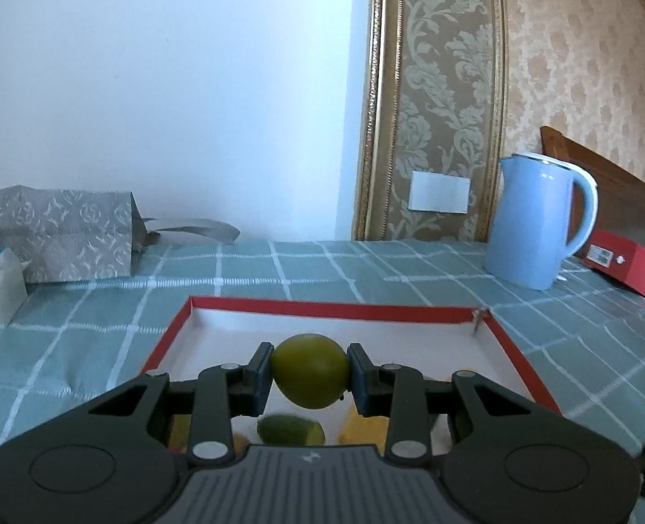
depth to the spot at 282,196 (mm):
755
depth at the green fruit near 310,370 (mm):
125
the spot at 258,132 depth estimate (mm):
690
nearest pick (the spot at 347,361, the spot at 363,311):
spot at 347,361
